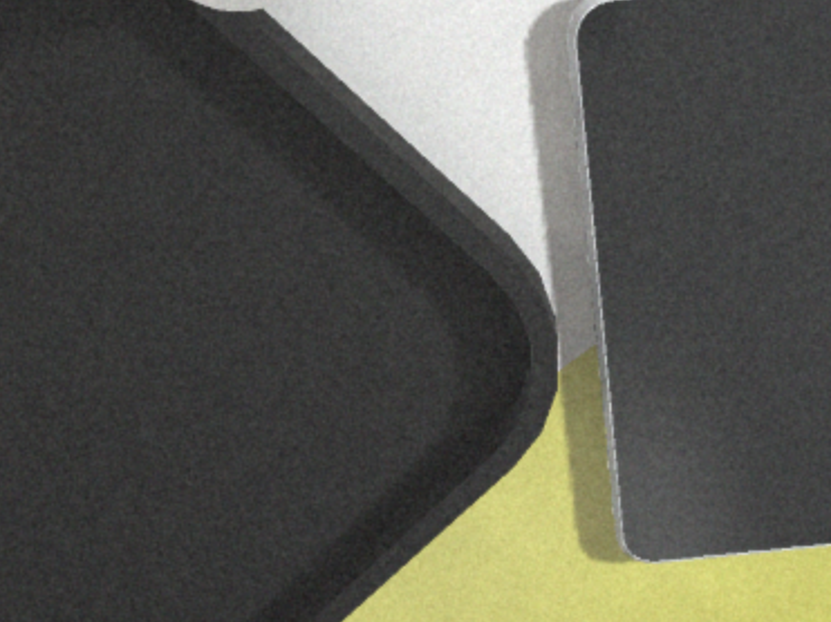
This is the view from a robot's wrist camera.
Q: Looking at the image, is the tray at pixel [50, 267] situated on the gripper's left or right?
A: Left, I think.
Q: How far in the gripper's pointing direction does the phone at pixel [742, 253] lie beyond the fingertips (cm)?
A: 18.2 cm or so.
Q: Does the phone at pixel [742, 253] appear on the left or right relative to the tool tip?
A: The answer is right.
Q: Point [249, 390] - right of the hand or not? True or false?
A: False
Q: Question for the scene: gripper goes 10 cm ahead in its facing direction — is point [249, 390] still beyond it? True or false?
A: True
